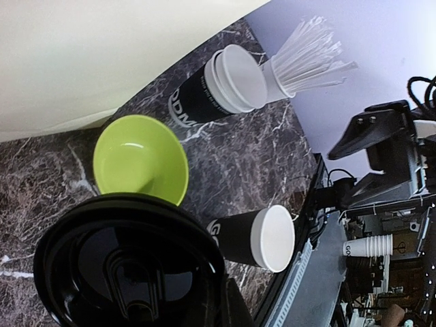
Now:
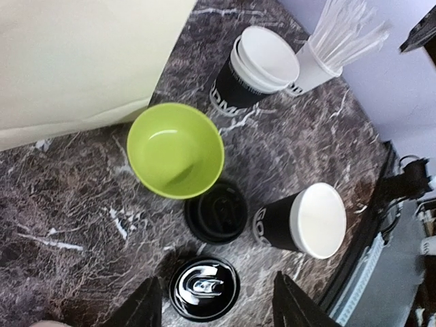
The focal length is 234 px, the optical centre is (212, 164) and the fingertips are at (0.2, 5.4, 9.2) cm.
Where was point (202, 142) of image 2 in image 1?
[165, 157]
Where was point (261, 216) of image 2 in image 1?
[216, 232]
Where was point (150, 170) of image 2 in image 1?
[111, 186]
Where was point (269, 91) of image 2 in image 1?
[237, 112]
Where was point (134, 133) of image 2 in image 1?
[100, 148]
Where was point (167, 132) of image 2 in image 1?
[130, 145]
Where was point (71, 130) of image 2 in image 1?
[23, 137]
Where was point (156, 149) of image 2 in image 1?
[118, 163]
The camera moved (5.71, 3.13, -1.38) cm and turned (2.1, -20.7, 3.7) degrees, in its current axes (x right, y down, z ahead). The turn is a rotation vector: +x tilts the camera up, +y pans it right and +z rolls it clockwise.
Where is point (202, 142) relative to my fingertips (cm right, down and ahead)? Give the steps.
Same point in image 1: (165, 157)
Lens distortion: small
Without the rotation = (165, 157) rotated by (-2.1, 20.7, -3.7) degrees = (250, 166)
Disparity in x = 250 - 202 = 48 px
Pixels from centre = 250 - 212 = 38 px
Depth = (focal length * move right - pixels from centre * move ahead) / disparity = (234 * 5.71 - 38 * (-1.38)) / 48 = (1336.14 - (-52.44)) / 48 = 1388.58 / 48 = 28.9 cm
Right of the camera = (x - centre x) * depth / focal length = (202 - 212) * 28.9 / 234 = -1.2 cm
Down from the camera = (y - centre y) * depth / focal length = (142 - 164) * 28.9 / 234 = -2.7 cm
From the fingertips = (right, down, depth) - fingertips = (-1.2, -2.7, 28.9) - (0.2, 5.4, 9.2) = (-1.4, -8.1, 19.7) cm
Would the fingertips close on that exact spot? no
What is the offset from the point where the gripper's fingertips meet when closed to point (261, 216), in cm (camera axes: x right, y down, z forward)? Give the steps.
Same point in image 1: (216, 232)
Lens distortion: small
Without the rotation = (216, 232) rotated by (-2.1, 20.7, -3.7) degrees = (311, 244)
Disparity in x = 311 - 261 = 50 px
Pixels from centre = 311 - 212 = 99 px
Depth = (focal length * move right - pixels from centre * move ahead) / disparity = (234 * 5.71 - 99 * (-1.38)) / 50 = (1336.14 - (-136.62)) / 50 = 1472.76 / 50 = 29.5 cm
Right of the camera ≈ 6.5 cm
Down from the camera ≈ 6.9 cm
From the fingertips = (right, down, depth) - fingertips = (6.5, 6.9, 29.5) - (0.2, 5.4, 9.2) = (6.3, 1.5, 20.3) cm
Would the fingertips close on that exact spot? no
